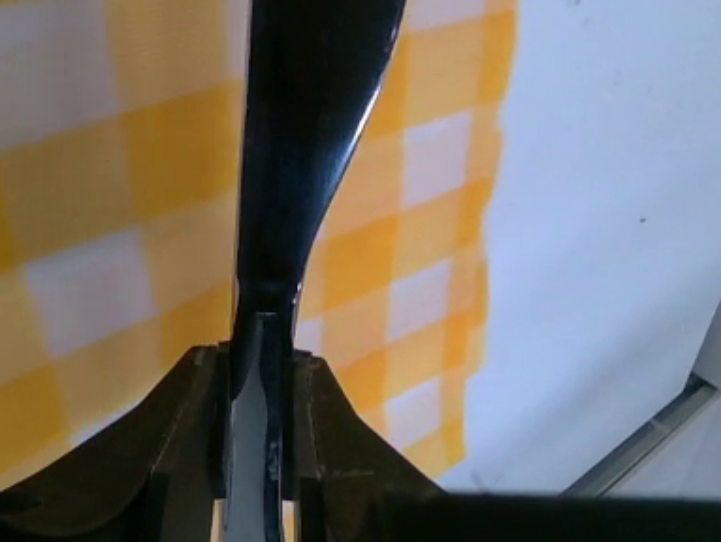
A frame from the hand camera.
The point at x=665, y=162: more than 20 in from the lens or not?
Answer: Nope.
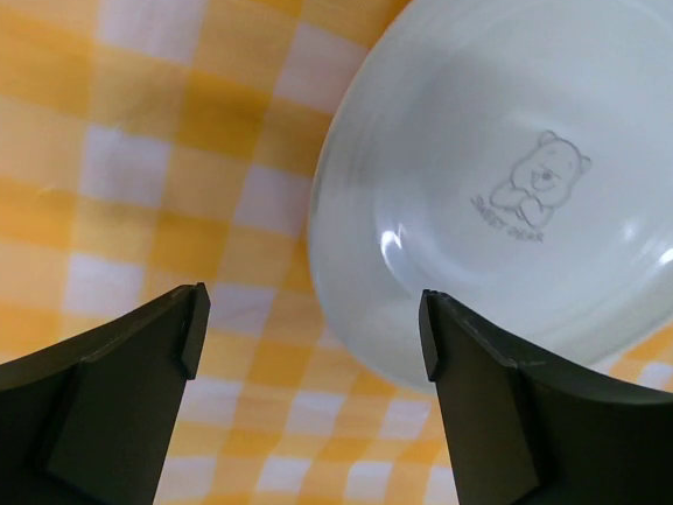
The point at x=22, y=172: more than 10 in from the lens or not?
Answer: Nope.
